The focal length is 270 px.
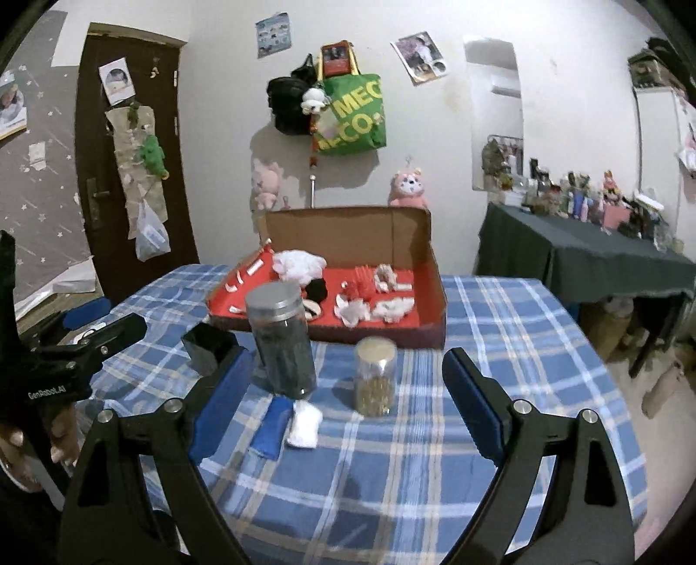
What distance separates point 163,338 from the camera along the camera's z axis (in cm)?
37.9

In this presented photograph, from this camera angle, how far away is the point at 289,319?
239 millimetres

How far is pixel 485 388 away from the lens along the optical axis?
75 millimetres

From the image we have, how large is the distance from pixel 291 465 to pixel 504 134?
149.9cm

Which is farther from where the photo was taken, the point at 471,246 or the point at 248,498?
the point at 471,246

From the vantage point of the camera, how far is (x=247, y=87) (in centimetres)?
117.5

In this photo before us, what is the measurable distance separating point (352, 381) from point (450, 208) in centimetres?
121.0

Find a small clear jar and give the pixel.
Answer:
(374, 376)

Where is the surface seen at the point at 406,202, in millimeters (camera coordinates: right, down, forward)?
(290, -356, 1224)

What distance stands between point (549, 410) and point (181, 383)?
0.454m

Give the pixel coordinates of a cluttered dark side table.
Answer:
(588, 256)

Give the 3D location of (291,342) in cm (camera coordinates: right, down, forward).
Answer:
(-5.2, 6.3, 25.0)

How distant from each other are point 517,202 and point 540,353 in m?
1.081

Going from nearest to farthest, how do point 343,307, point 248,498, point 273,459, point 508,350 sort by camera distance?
1. point 248,498
2. point 273,459
3. point 508,350
4. point 343,307

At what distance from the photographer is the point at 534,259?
723 millimetres

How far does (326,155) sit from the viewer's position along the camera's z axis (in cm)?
118.2

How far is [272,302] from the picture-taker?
234 millimetres

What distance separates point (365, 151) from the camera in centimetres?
124.3

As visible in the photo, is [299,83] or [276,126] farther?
[276,126]
